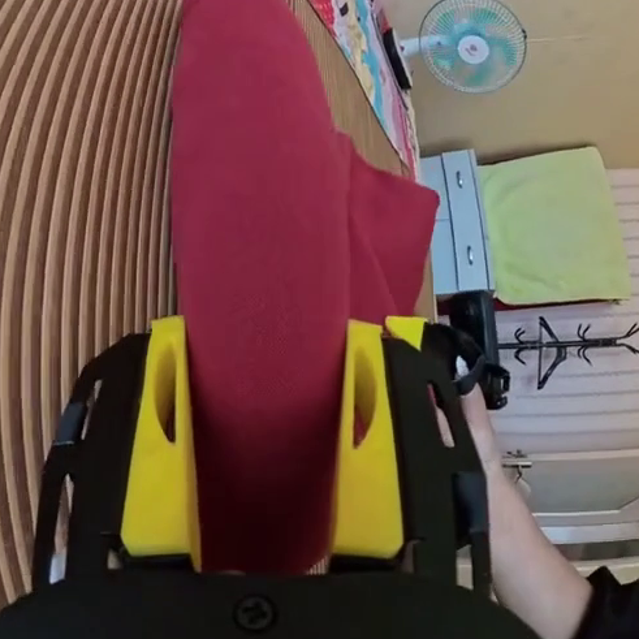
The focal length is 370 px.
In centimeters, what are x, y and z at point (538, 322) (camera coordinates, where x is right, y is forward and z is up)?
(143.6, 218.5, -1.0)

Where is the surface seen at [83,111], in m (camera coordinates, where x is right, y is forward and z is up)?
(-0.103, 0.127, 0.096)

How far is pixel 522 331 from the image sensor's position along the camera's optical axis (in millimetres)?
2222

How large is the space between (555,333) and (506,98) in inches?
57.49

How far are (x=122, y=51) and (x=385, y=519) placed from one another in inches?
9.03

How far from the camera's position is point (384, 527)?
0.066 metres

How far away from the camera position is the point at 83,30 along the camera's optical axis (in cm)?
12.1

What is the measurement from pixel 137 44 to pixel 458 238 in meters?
2.145

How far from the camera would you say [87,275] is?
13.3cm

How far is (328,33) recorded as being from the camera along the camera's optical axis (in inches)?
20.09

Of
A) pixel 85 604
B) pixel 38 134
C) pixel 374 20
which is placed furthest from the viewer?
pixel 374 20

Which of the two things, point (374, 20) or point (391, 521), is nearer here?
point (391, 521)

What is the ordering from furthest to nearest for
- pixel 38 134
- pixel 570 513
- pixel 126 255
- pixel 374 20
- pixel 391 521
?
pixel 570 513 > pixel 374 20 > pixel 126 255 > pixel 38 134 > pixel 391 521

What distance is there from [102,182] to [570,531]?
3179 millimetres

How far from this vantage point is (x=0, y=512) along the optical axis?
3.39 inches

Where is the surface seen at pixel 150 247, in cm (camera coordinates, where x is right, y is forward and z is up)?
(-8.3, 16.7, 3.6)

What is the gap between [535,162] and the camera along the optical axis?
2071 millimetres

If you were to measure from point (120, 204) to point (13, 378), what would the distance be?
0.093 meters

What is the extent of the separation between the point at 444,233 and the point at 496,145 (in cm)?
76.2

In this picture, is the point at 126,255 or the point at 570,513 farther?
the point at 570,513

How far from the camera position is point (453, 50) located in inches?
40.21

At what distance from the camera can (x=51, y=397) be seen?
0.374ft

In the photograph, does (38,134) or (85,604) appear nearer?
(85,604)
